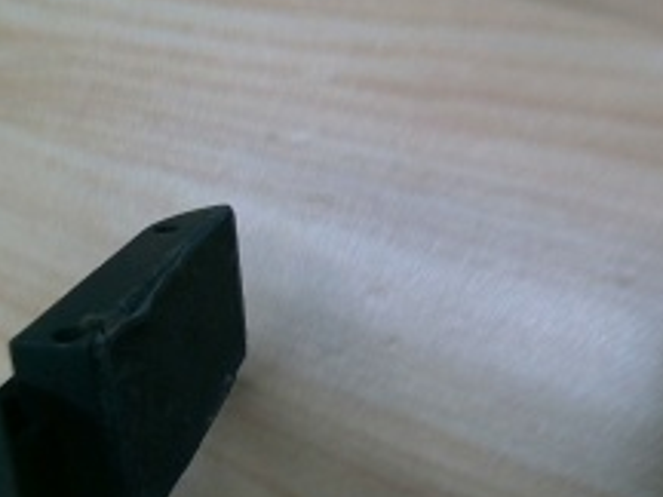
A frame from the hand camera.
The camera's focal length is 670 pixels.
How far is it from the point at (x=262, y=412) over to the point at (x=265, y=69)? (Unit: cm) 6.9
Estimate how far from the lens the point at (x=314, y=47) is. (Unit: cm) 13.9
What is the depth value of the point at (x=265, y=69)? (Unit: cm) 13.7
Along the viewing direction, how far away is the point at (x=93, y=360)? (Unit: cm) 6.7
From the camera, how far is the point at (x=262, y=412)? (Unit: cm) 10.6
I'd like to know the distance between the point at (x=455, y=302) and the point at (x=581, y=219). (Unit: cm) 2.8
